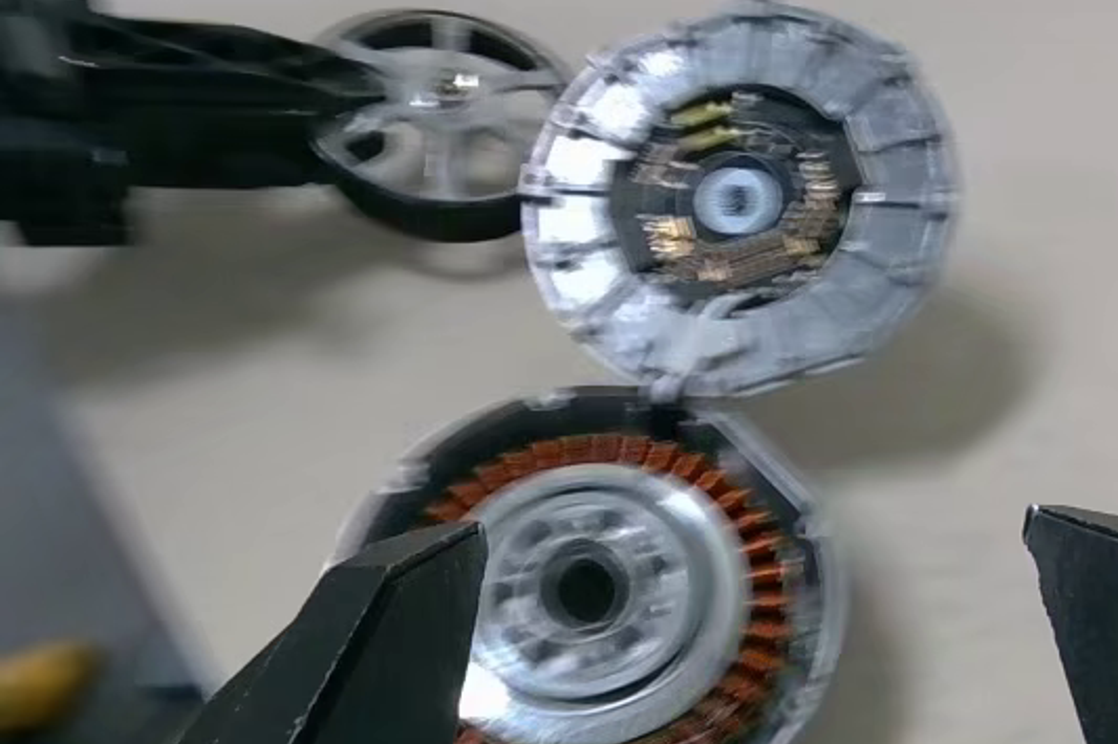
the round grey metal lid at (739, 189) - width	9.4 cm
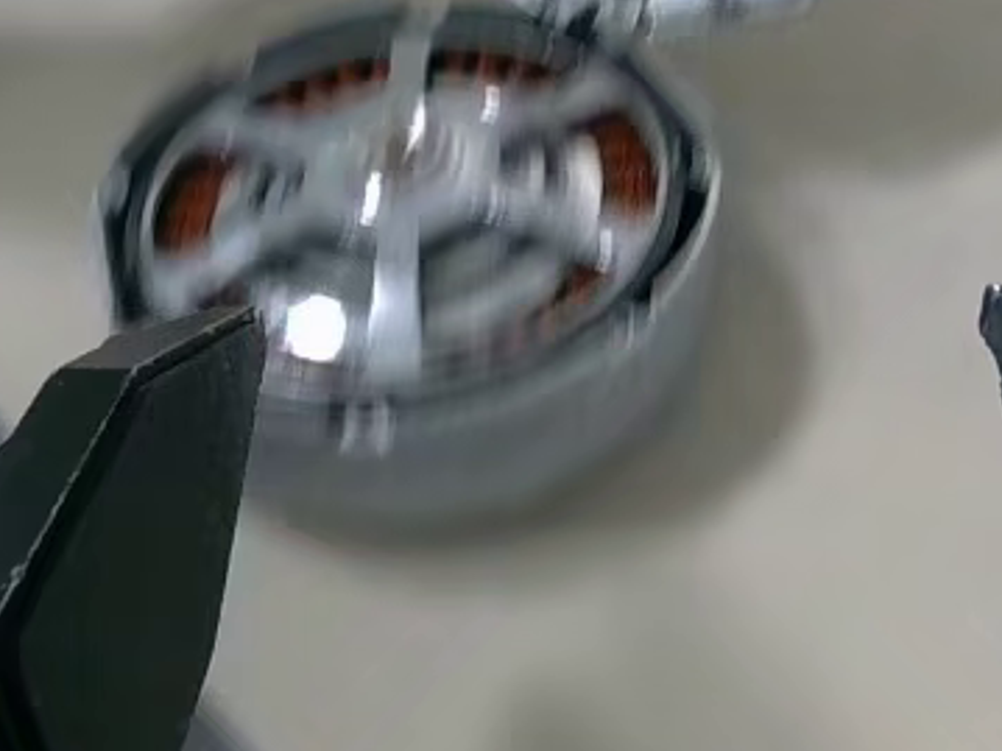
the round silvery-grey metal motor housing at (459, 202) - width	8.3 cm
